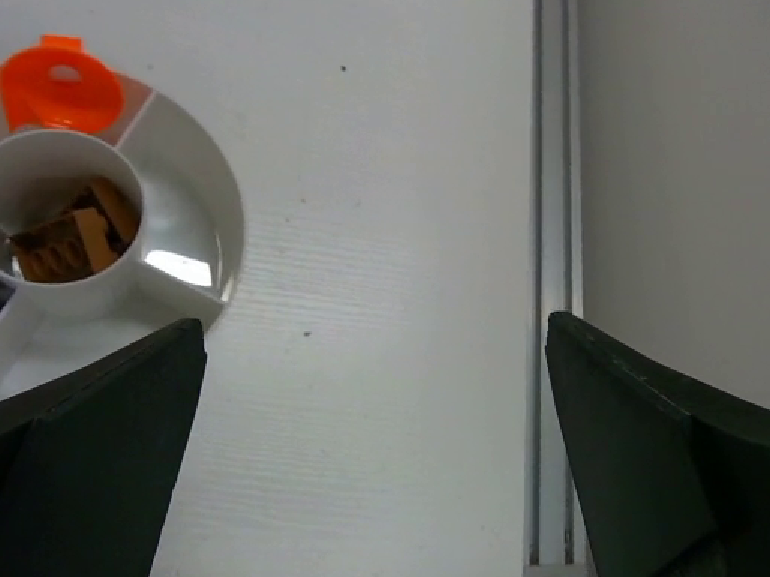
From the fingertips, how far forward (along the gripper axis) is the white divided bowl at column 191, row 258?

130 millimetres

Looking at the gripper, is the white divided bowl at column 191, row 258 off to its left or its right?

left

